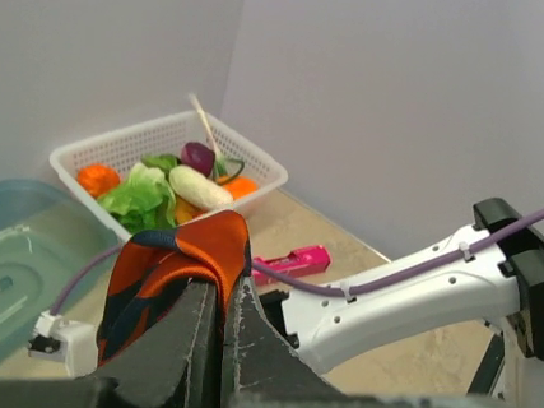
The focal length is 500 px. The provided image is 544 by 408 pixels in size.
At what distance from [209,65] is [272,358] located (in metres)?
0.978

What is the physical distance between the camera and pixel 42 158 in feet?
2.574

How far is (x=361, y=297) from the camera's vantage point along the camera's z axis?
0.412 m

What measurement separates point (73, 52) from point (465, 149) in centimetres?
64.3

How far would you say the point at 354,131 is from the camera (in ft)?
3.117

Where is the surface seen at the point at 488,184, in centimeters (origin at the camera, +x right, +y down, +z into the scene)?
(36.0, -3.3, 83.8)

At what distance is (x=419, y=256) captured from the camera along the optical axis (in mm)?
416

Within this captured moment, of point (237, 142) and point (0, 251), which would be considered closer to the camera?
point (0, 251)

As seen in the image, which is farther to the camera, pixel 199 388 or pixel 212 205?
pixel 212 205

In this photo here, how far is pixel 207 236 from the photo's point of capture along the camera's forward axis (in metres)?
0.144

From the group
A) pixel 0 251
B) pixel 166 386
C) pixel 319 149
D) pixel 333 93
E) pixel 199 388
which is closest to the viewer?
pixel 166 386

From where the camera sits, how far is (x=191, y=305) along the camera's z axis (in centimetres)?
11.1

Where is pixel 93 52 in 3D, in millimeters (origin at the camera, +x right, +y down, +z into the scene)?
(-276, -234, 751)

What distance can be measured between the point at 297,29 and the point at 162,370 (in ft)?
3.078

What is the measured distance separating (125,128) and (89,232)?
20.8 cm

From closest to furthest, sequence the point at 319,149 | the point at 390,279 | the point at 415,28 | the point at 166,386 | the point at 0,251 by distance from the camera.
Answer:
the point at 166,386, the point at 390,279, the point at 0,251, the point at 415,28, the point at 319,149

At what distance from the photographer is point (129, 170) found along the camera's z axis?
0.903 metres

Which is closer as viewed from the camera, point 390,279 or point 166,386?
point 166,386

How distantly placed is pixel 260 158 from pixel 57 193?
0.364m

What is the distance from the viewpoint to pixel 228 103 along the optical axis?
111.2cm

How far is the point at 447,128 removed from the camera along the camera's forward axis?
33.16 inches

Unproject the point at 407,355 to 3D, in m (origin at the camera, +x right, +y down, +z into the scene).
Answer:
(0.213, 0.238, 0.795)

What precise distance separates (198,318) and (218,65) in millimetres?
979
